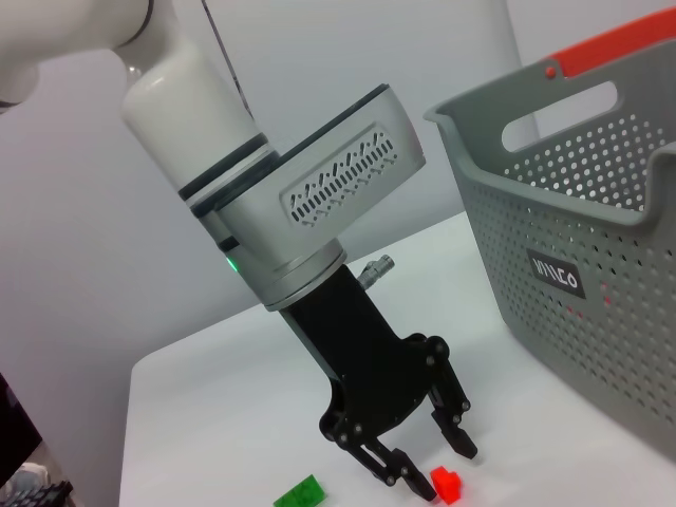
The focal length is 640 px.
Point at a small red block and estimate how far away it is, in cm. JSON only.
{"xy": [447, 484], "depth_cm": 39.1}
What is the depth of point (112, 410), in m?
0.848
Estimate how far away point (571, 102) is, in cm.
78.7
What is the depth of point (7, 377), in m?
0.799
